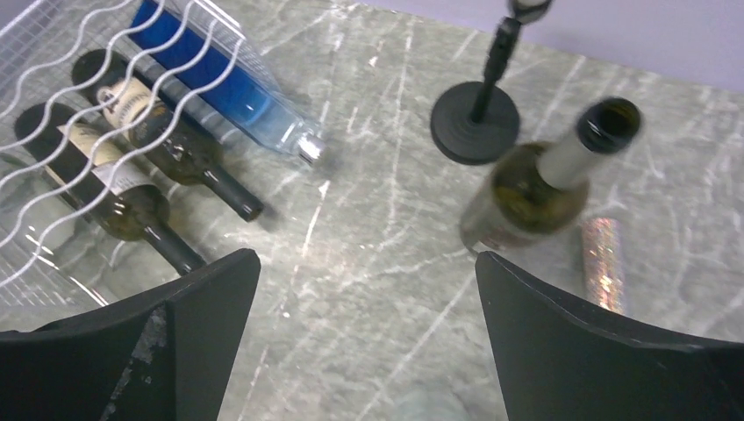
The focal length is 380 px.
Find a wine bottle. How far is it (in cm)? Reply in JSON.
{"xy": [528, 202], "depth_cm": 27.6}
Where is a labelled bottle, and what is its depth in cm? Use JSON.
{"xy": [187, 157], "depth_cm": 44.4}
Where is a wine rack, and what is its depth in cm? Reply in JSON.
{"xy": [60, 28], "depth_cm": 58.3}
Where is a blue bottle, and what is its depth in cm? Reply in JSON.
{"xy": [252, 107], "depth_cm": 44.6}
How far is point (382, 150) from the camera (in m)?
0.501
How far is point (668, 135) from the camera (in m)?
0.484
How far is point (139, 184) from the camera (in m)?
0.438
